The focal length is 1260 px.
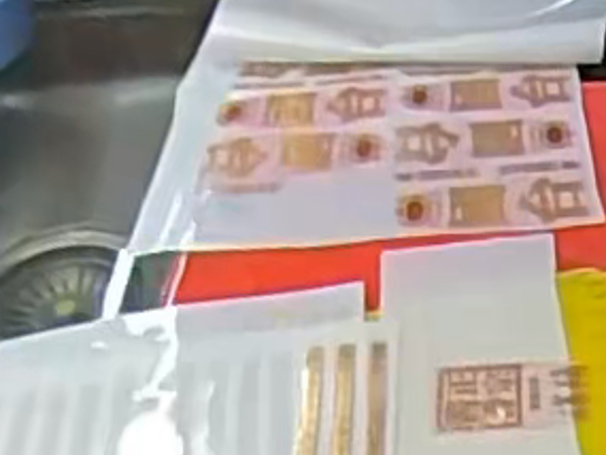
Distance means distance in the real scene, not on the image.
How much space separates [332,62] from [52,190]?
210 mm

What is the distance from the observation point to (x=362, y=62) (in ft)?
2.257

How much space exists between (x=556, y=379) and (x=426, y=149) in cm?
17.9

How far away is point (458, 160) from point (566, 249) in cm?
8.9

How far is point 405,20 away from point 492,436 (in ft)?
1.053

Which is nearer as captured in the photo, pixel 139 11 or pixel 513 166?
pixel 513 166

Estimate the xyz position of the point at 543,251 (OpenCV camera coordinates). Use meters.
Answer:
(0.103, 0.011, 0.542)

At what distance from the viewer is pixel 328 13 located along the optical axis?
72.9 cm

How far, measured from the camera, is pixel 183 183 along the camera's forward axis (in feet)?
2.089

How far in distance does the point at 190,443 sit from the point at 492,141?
219 millimetres

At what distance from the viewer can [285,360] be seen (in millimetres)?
502

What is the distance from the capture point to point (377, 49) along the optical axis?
0.693 m

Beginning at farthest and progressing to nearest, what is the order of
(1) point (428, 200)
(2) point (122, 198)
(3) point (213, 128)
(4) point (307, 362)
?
(2) point (122, 198) → (3) point (213, 128) → (1) point (428, 200) → (4) point (307, 362)

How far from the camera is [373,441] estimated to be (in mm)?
463

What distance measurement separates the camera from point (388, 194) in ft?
1.957

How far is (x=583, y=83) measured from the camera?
2.082 feet

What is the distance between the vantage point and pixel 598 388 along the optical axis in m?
0.460

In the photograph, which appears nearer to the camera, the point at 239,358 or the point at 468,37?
the point at 239,358

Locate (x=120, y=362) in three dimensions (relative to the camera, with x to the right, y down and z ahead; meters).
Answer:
(-0.070, 0.053, 0.523)

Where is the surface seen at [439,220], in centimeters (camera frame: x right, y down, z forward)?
(6.0, -0.3, 56.6)

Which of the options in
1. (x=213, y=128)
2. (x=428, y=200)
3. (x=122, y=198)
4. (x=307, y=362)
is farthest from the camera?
(x=122, y=198)

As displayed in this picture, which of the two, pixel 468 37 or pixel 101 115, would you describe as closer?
pixel 468 37

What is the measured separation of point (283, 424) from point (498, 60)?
0.275 meters
